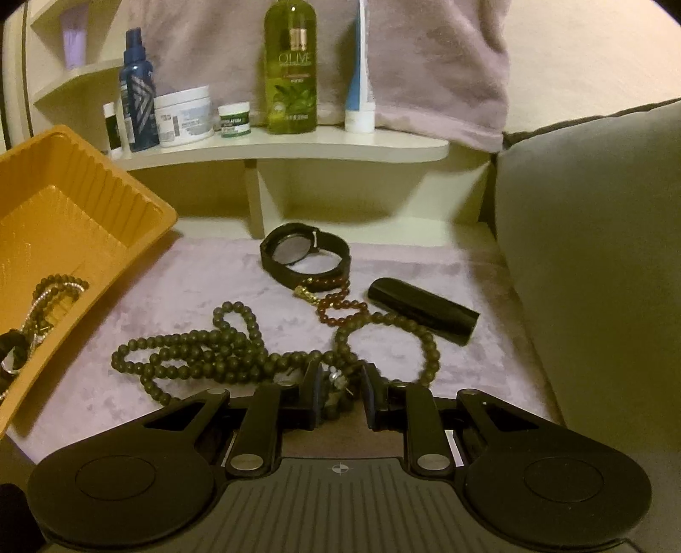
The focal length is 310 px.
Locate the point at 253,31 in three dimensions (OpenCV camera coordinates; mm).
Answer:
(-87, -268, 238)

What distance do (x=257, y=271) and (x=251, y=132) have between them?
0.480ft

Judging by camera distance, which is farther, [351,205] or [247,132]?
[351,205]

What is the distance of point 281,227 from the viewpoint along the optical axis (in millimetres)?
242

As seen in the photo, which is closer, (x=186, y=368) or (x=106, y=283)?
(x=186, y=368)

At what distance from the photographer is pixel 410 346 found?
7.79 inches

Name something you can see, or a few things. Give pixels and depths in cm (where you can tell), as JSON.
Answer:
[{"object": "grey cushion", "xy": [596, 255], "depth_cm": 13.2}, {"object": "dark bead necklace", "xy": [204, 353]}, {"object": "reddish bead bracelet", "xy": [341, 304]}, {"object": "white shelf", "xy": [298, 146], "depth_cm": 23.9}, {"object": "black bar", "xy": [423, 310], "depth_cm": 20.5}, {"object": "black watch", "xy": [304, 253], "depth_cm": 26.4}]

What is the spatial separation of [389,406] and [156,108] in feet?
1.113

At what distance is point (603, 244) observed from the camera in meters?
0.127

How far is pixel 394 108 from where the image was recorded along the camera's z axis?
0.270m

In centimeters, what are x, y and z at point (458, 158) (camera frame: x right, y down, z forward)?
(12.9, -14.3, 30.3)

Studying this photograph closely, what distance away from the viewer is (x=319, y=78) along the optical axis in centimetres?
26.0

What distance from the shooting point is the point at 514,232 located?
9.11 inches

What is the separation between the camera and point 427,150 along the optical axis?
0.776ft

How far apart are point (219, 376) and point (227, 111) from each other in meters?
0.245

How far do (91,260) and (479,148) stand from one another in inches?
16.18

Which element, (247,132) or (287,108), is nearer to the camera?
(287,108)

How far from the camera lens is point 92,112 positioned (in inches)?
12.28
